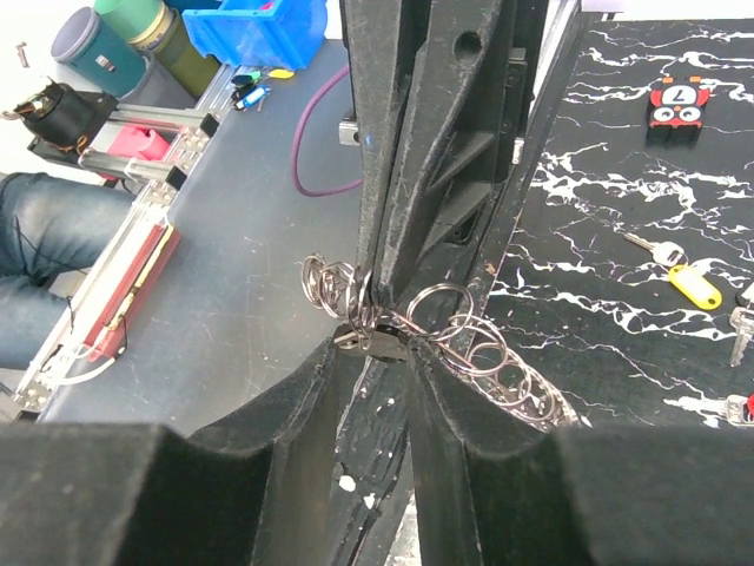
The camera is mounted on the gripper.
Input: Would the NumPy slice img[:, :img.shape[1] // 2] include the yellow key seen at (687, 280)?
(A) no
(B) yes
Output: (A)
Input: Suppose the image is cut down the middle and the two halves trade places. Would the yellow key seen at (687, 280) then sit in the left-hand half?
(A) yes
(B) no
Output: (A)
